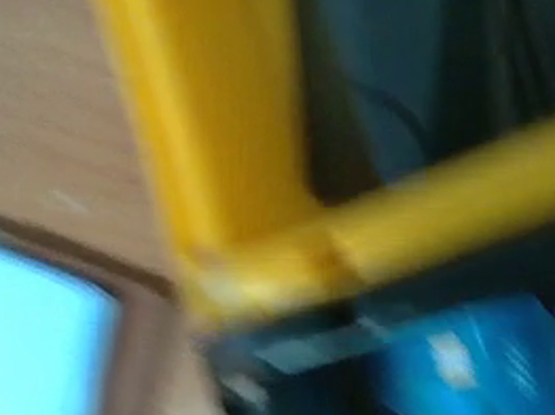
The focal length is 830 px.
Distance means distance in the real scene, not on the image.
**Measure the straight-line distance from the point at x=545, y=312 to the point at x=60, y=384.**
approx. 140 mm

**Which one is less deep in the scene, the point at x=301, y=81 or the point at x=545, y=312?**
the point at x=545, y=312

**How far is the point at x=113, y=83 from where the picture was taken?**
approx. 247 mm

**If you stretched a string from the point at x=301, y=81 straight to the point at x=373, y=371, how long would it be?**
approx. 76 mm

**Quick one: depth of the point at x=174, y=111?**
approx. 186 mm

**Which object, the point at x=60, y=384 or the point at x=373, y=371, has more distance to the camera?**
the point at x=60, y=384

